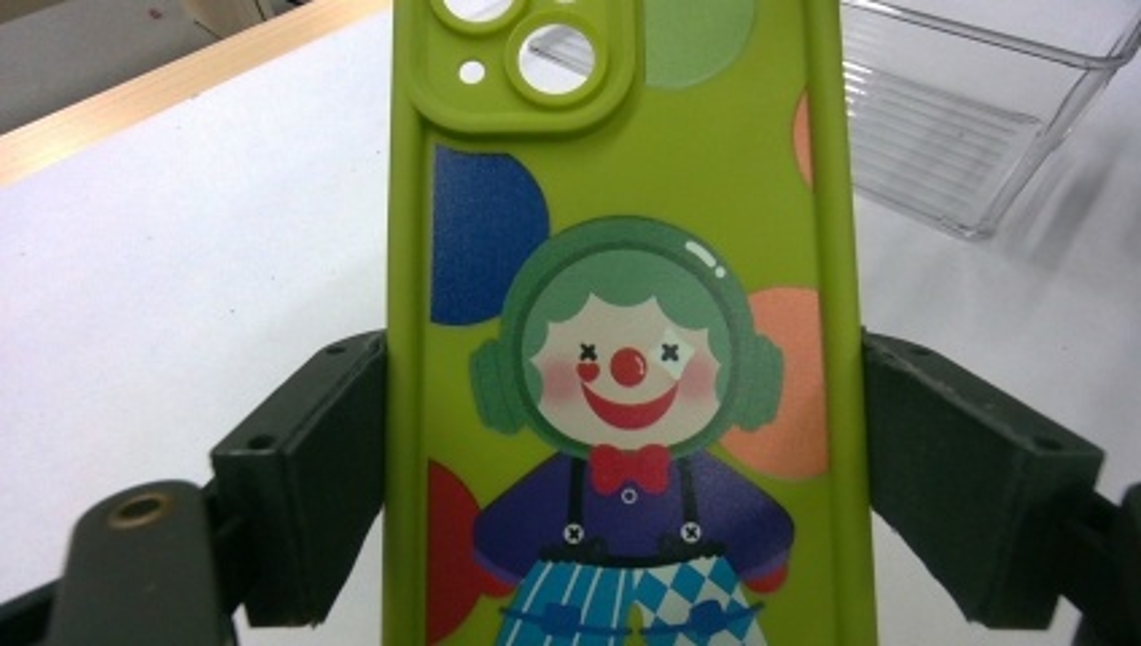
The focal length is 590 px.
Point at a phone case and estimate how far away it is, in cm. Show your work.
Location: (628, 480)
Opposite edges: (391, 323), (857, 323)
Size in pixels = 857 - 391 = 466 px
Real size ≈ 6.8 cm
Depth = focal length * real size / size in pixels = 590 * 6.8 / 466 = 8.6 cm
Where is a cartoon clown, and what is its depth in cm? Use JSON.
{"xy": [631, 536], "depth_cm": 8.2}
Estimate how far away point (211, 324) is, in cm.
22.5
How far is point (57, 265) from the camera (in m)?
0.244
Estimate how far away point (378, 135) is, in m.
0.292
